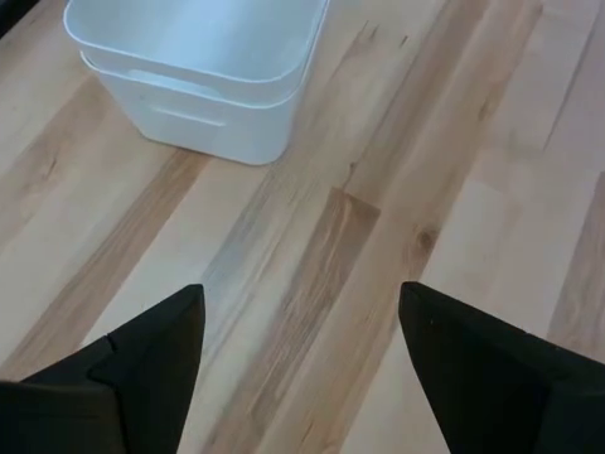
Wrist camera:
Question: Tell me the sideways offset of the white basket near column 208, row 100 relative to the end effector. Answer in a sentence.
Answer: The left/right gap between the gripper fingers and the white basket near column 208, row 100 measures 4 cm to the left.

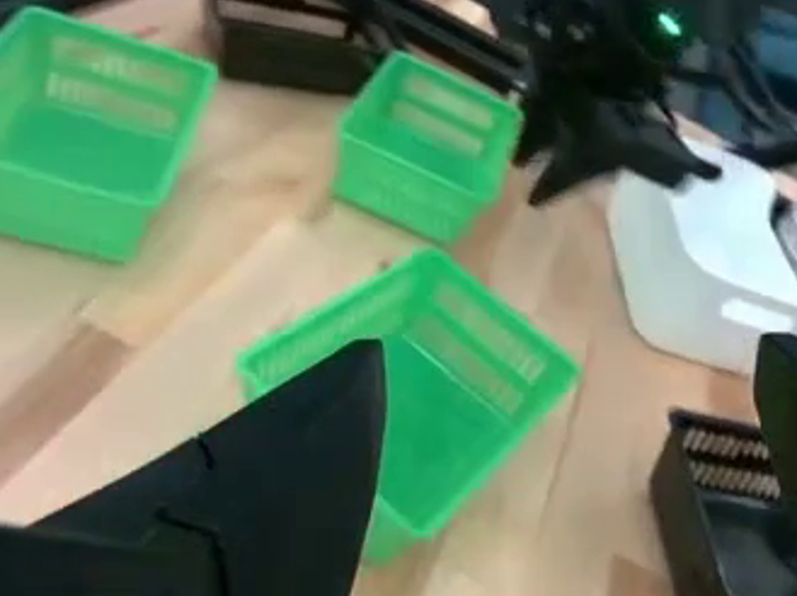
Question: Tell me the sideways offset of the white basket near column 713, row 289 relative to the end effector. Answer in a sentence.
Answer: The left/right gap between the gripper fingers and the white basket near column 713, row 289 measures 14 cm to the right.

